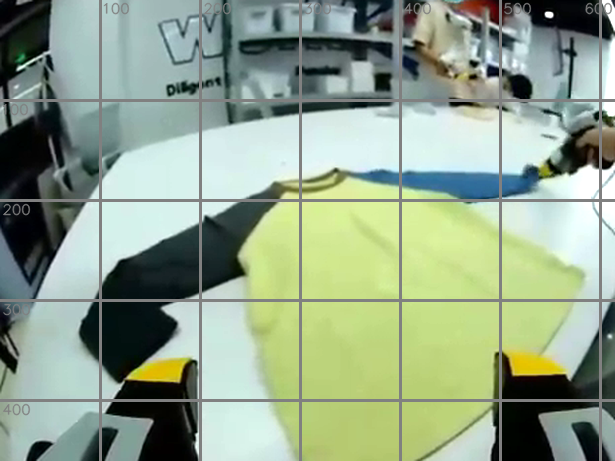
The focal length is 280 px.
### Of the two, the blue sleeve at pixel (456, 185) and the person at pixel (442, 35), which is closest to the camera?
the blue sleeve

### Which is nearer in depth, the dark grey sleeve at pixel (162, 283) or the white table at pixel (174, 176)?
the dark grey sleeve

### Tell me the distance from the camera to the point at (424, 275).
280 mm

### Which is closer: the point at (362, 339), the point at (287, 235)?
the point at (362, 339)

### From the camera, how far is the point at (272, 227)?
375 mm

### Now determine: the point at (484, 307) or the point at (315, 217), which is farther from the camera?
the point at (315, 217)

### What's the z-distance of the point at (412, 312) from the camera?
240 mm

